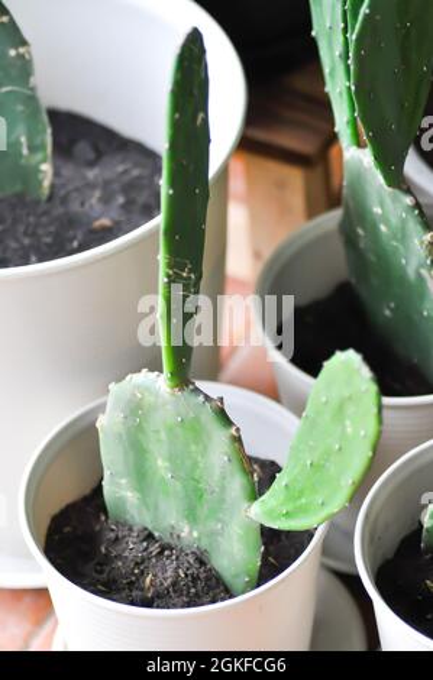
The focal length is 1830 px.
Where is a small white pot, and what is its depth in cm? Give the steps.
Position in the image: (180, 625)
Opposite edges: (23, 481), (310, 619)
Size in pixels = √((310 - 23)² + (619 - 481)²) = 318 px
True size ≈ 14.1 cm
Distance = focal length · true size / size in pixels = 1830 · 14.1 / 318 = 81.1 cm
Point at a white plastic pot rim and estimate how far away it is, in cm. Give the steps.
Position in the image: (129, 606)
Opposite edges: (19, 494), (288, 575)
Size in pixels = √((288 - 19)² + (575 - 494)²) = 281 px
True size ≈ 12.6 cm
Distance = focal length · true size / size in pixels = 1830 · 12.6 / 281 = 82.1 cm
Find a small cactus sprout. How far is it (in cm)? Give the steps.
Position in the image: (168, 411)
Opposite edges: (186, 38), (186, 546)
Size in pixels = 546 - 38 = 508 px
True size ≈ 21.6 cm
Distance = focal length · true size / size in pixels = 1830 · 21.6 / 508 = 77.8 cm
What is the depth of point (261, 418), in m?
0.881
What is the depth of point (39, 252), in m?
0.900
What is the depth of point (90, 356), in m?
0.859
